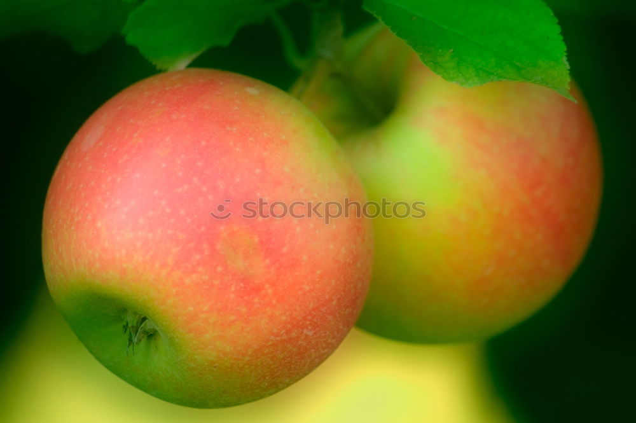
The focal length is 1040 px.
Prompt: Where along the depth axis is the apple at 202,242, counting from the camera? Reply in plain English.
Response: The apple at 202,242 is at a depth of 20.6 centimeters.

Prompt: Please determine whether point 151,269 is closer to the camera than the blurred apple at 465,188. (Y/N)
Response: Y

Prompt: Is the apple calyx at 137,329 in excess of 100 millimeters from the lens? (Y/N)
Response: Y

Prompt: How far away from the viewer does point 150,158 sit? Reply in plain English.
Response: The camera sees point 150,158 at a depth of 21.2 centimeters.

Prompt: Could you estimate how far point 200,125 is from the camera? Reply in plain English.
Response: Relative to the camera, point 200,125 sits at a depth of 21.6 centimeters.

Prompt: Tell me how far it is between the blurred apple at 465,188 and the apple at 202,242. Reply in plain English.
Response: Between the blurred apple at 465,188 and the apple at 202,242, the distance is 7.2 centimeters.

